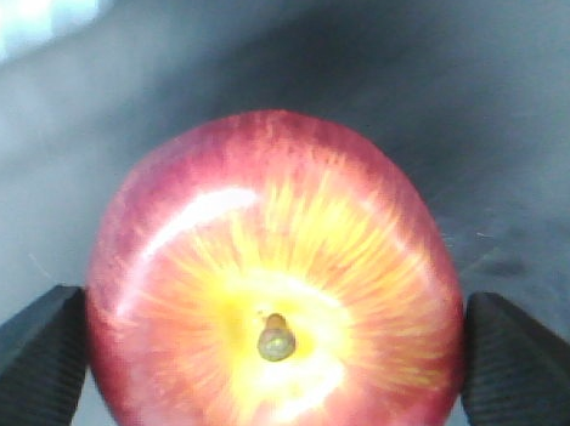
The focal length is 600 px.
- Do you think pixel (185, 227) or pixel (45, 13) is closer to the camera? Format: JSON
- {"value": "pixel (185, 227)"}
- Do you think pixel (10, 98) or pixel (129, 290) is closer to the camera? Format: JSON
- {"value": "pixel (129, 290)"}
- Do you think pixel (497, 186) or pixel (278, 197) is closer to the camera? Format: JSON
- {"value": "pixel (278, 197)"}
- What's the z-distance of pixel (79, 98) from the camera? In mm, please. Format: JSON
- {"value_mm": 218}
